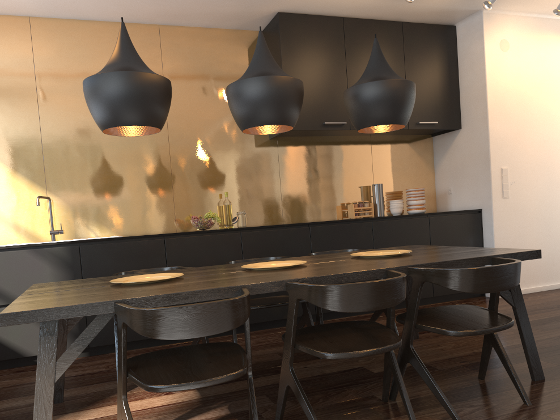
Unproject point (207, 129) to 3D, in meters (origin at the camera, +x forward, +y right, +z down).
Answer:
(4.83, -0.69, -0.76)

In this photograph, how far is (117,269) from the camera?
3.81 meters

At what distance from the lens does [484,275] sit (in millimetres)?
2112

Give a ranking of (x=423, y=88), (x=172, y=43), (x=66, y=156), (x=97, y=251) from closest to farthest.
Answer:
(x=97, y=251)
(x=66, y=156)
(x=172, y=43)
(x=423, y=88)

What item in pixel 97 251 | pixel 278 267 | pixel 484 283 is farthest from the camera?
pixel 97 251

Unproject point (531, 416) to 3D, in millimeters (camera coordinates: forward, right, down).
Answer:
(2124, 1093, 896)

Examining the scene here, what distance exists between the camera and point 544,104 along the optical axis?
5.21m

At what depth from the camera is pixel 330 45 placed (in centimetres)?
479

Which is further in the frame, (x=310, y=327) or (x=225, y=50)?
(x=225, y=50)

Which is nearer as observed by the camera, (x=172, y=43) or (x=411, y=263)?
(x=411, y=263)

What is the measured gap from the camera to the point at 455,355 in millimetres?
3091

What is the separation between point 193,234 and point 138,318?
2.40 meters

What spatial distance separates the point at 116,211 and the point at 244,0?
213cm

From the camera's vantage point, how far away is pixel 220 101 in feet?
16.0

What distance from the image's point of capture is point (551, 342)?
3242 millimetres

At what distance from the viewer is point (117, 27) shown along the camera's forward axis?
459 cm

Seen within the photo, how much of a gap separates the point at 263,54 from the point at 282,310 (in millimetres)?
2322

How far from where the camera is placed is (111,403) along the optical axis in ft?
8.71

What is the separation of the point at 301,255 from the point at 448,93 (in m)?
2.38

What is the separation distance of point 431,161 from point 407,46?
1314 mm

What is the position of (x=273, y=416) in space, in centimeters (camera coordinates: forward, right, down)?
(232, -3, 98)

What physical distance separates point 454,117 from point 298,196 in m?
1.82

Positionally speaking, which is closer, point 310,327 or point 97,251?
point 310,327
